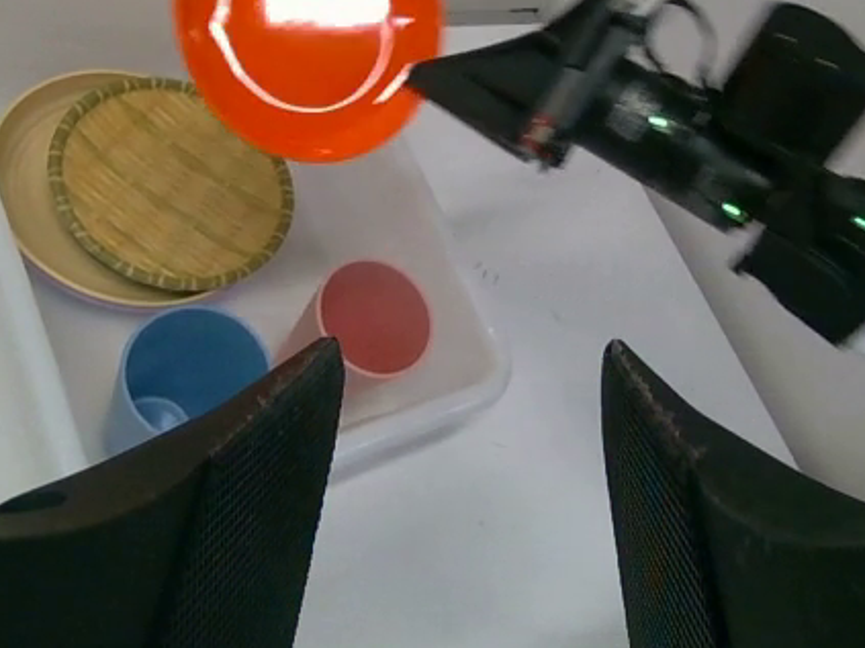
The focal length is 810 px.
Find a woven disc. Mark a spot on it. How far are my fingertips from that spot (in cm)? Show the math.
Where the fingertips would meet: at (466, 348), depth: about 14.9 cm
Woven disc: at (164, 195), depth: about 60.0 cm
Forward = object depth - fingertip depth = 60.0 - 14.9 = 45.1 cm
Right of the fingertips: about -24.4 cm
Down from the fingertips: about -6.4 cm
Distance = sqrt(forward^2 + right^2 + down^2) = sqrt(45.1^2 + (-24.4)^2 + (-6.4)^2) = 51.7 cm
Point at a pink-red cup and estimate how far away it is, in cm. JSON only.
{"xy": [365, 303], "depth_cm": 57.2}
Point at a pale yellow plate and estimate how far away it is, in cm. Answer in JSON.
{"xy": [19, 148], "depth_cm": 55.6}
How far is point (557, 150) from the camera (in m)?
0.445
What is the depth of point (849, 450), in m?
0.896
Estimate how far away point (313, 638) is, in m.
0.557
